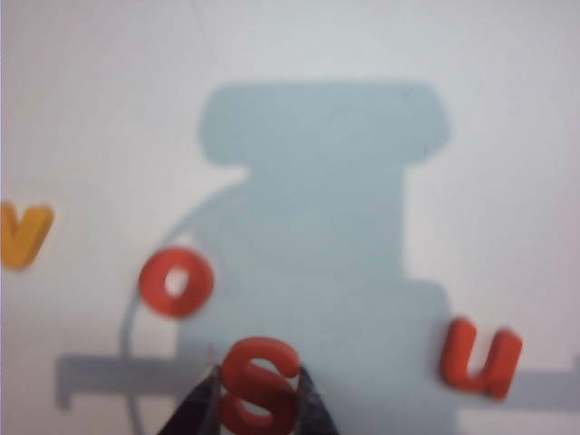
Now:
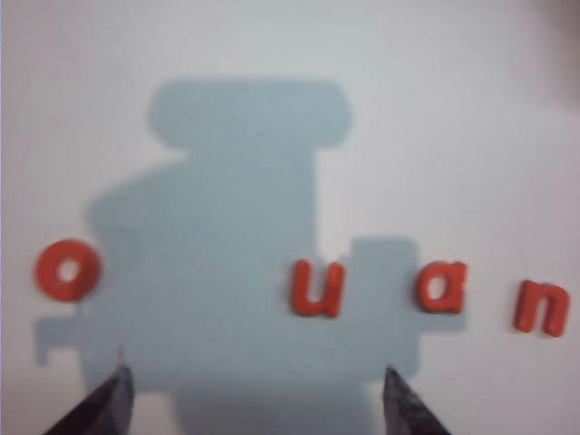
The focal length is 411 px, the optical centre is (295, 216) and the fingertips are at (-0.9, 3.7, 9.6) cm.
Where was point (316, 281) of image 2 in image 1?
[478, 349]
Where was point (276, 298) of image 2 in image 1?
[423, 361]
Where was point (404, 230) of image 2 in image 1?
out of view
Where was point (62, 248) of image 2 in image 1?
[172, 255]
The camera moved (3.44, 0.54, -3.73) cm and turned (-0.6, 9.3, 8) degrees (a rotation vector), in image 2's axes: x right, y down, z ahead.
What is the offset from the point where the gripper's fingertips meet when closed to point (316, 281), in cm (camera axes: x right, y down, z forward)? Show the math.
Match in image 1: (478, 349)
Lens distortion: small
Corrected for the turn = (478, 349) rotated by (0.6, -9.3, -8) degrees = (418, 316)
Shift in x = 418 - 316 = 102 px
Pixels from centre = 418 - 295 = 123 px
Depth = (focal length · move right - pixels from centre · move ahead) / shift = (411 · 3.44 - 123 · (-3.73)) / 102 = (1413.84 - (-458.79)) / 102 = 1872.63 / 102 = 18.4 cm
Right of the camera = (x - centre x) · depth / focal length = (316 - 295) · 18.4 / 411 = 0.9 cm
Down from the camera = (y - centre y) · depth / focal length = (281 - 216) · 18.4 / 411 = 2.9 cm
From the fingertips = (right, down, depth) - fingertips = (0.9, 2.9, 18.4) - (-0.9, 3.7, 9.6) = (1.8, -0.8, 8.8) cm
Between the fingers? no
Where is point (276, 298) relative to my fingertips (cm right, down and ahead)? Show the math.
Match in image 1: (423, 361)
Lens distortion: small
Corrected for the turn = (423, 361) rotated by (0.6, -9.3, -8) degrees = (370, 337)
Shift in x = 370 - 276 = 94 px
Pixels from centre = 370 - 295 = 75 px
Depth = (focal length · move right - pixels from centre · move ahead) / shift = (411 · 3.44 - 75 · (-3.73)) / 94 = (1413.84 - (-279.75)) / 94 = 1693.59 / 94 = 18.0 cm
Right of the camera = (x - centre x) · depth / focal length = (276 - 295) · 18.0 / 411 = -0.8 cm
Down from the camera = (y - centre y) · depth / focal length = (298 - 216) · 18.0 / 411 = 3.6 cm
From the fingertips = (right, down, depth) - fingertips = (-0.8, 3.6, 18.0) - (-0.9, 3.7, 9.6) = (0.1, -0.1, 8.4) cm
Between the fingers? no
